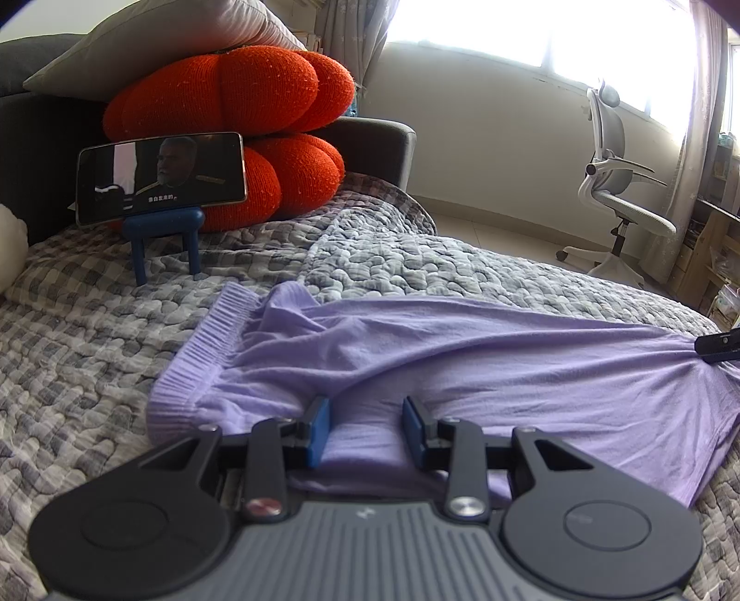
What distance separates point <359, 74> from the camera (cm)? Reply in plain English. The camera sees point <359, 74> at a depth of 156.3 centimeters.
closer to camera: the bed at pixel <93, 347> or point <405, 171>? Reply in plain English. Of the bed at pixel <93, 347> and point <405, 171>, the camera is closer to the bed at pixel <93, 347>.
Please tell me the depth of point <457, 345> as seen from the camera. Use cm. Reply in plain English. The depth of point <457, 345> is 18.1 centimeters.
